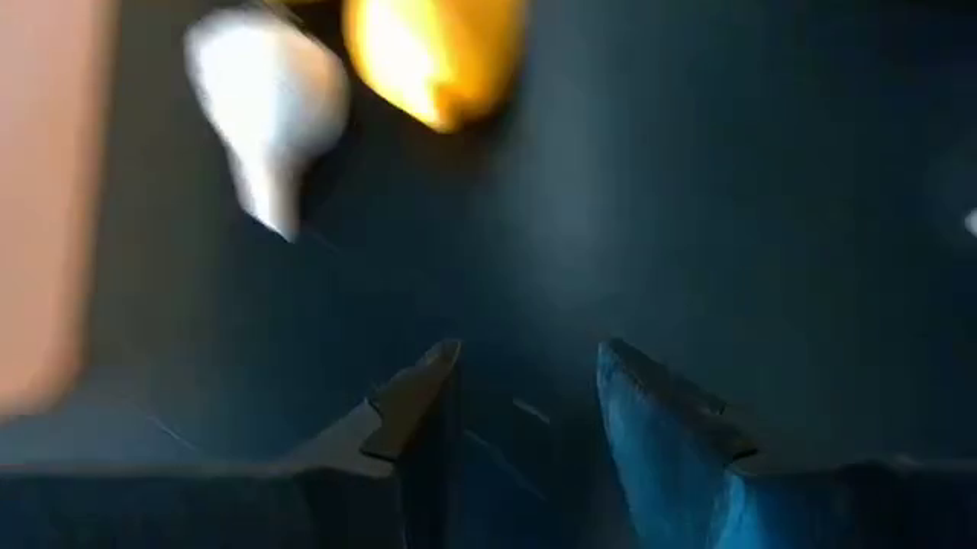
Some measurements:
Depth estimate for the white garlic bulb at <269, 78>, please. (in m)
Approximately 0.154 m.

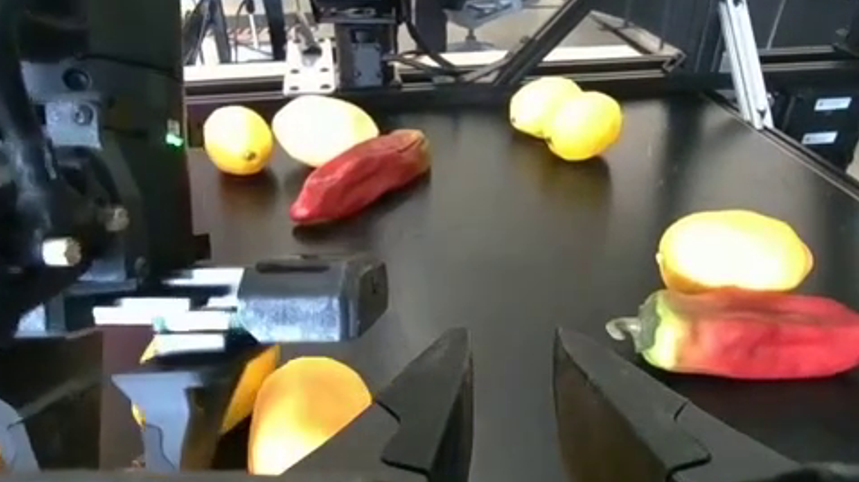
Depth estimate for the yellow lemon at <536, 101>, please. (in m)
Approximately 0.500 m.

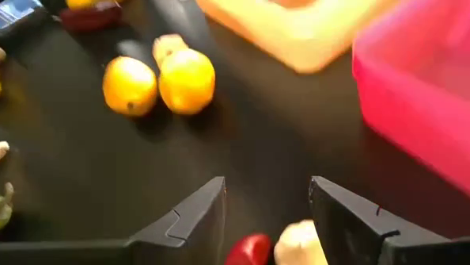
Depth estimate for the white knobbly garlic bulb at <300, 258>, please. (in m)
Approximately 0.141 m.

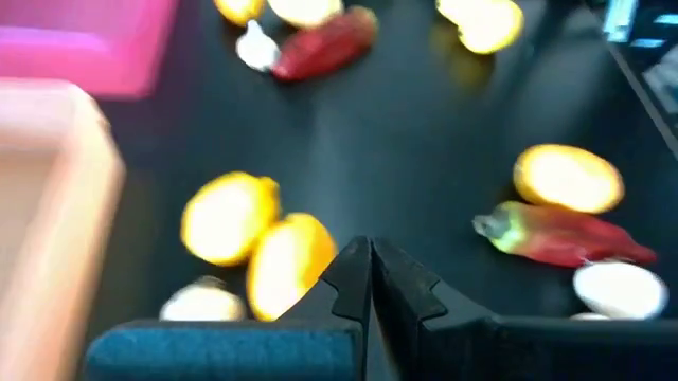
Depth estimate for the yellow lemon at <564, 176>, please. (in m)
Approximately 0.271 m.

